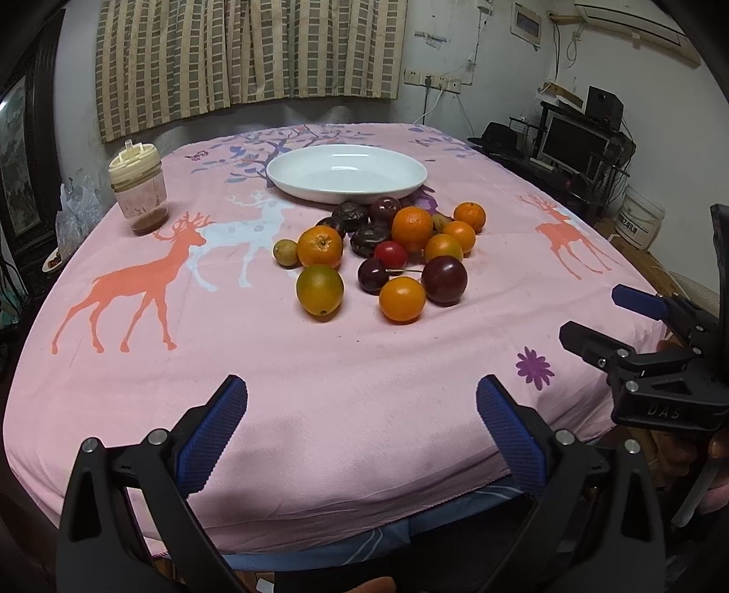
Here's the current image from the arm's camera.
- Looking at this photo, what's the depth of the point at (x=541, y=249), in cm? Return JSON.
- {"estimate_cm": 32.5}
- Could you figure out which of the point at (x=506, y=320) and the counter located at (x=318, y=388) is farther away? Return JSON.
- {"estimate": "point at (x=506, y=320)"}
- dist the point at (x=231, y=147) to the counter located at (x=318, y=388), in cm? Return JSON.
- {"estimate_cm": 68.0}
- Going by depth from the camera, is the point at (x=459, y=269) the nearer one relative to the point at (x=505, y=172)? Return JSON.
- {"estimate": true}
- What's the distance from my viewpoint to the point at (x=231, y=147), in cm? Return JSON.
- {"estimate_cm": 58.5}
